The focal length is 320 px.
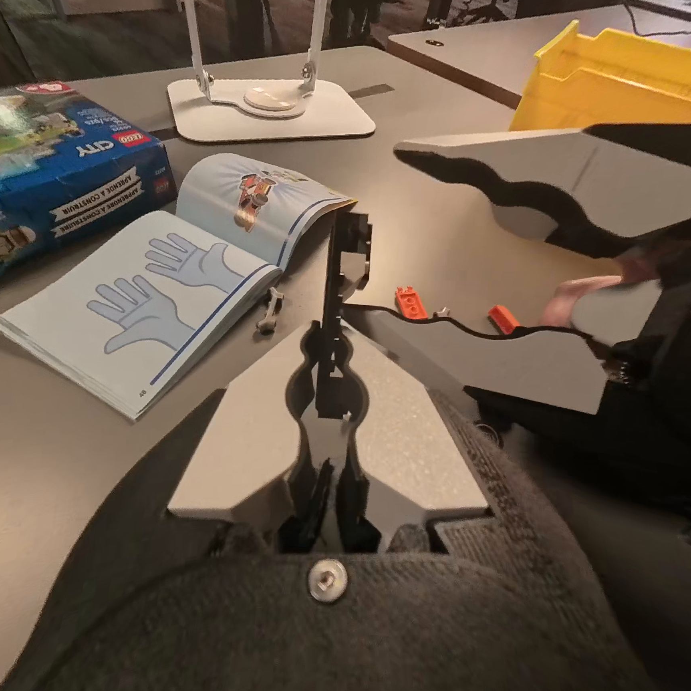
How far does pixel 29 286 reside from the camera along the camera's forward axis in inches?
7.88

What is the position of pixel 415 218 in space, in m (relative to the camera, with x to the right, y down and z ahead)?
(0.064, -0.116, 0.308)

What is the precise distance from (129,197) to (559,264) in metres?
0.354

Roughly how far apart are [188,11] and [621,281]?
17.39 inches

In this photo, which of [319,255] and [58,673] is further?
[319,255]

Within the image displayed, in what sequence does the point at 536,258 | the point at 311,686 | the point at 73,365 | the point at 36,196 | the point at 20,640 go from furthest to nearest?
1. the point at 536,258
2. the point at 36,196
3. the point at 73,365
4. the point at 20,640
5. the point at 311,686

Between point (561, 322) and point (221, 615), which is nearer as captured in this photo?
point (221, 615)

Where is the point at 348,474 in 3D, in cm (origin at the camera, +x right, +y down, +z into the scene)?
(0.1, 6.6, 16.1)

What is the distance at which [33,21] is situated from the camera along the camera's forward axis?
7.958 ft

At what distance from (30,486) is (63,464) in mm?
14

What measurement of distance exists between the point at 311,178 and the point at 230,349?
21.3cm

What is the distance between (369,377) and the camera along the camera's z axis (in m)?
0.101

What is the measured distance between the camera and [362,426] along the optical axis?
8.3 cm

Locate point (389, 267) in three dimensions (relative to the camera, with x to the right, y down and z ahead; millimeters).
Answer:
(34, -61, 262)

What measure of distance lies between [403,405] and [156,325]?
0.163m

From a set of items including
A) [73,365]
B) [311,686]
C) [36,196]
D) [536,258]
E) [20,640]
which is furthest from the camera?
[536,258]

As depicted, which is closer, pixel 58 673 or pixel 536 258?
pixel 58 673

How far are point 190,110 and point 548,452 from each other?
47.1cm

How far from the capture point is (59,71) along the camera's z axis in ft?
6.559

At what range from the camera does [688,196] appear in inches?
4.12

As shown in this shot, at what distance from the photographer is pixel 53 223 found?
0.678 ft

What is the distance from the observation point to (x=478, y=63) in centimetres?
59.0

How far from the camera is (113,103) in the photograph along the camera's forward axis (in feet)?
1.187
